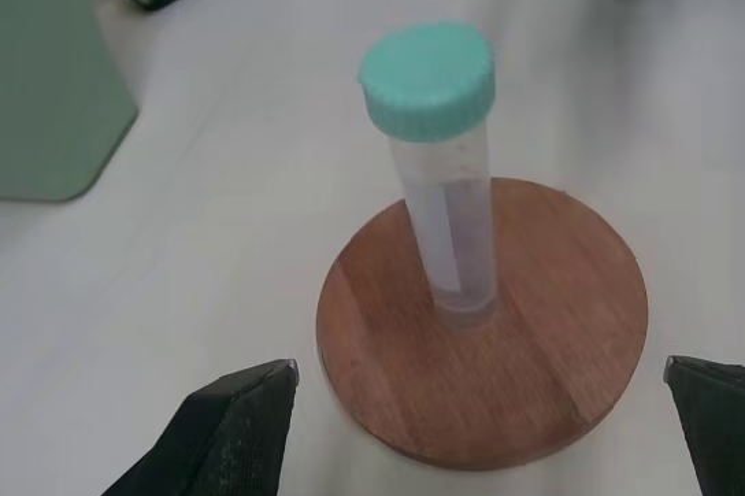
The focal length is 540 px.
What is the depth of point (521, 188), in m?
0.253
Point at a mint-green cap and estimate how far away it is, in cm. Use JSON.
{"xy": [427, 78], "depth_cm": 12.5}
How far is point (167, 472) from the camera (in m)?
0.063
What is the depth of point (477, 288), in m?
0.198
